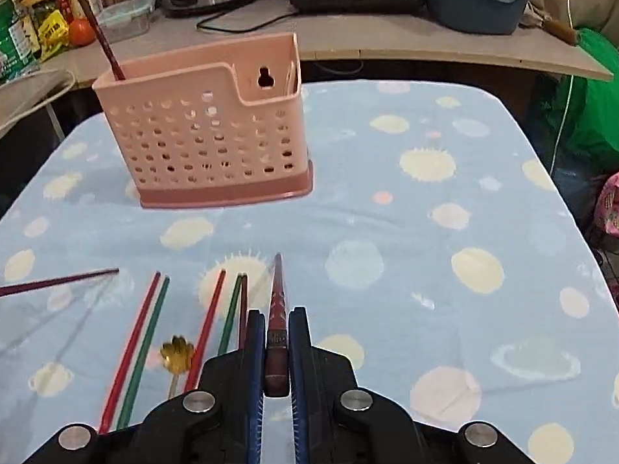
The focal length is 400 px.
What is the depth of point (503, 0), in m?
0.554
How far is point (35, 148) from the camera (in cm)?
74.6
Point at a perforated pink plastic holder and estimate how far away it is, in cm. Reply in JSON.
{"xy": [205, 129], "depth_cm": 34.6}
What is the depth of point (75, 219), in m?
0.427
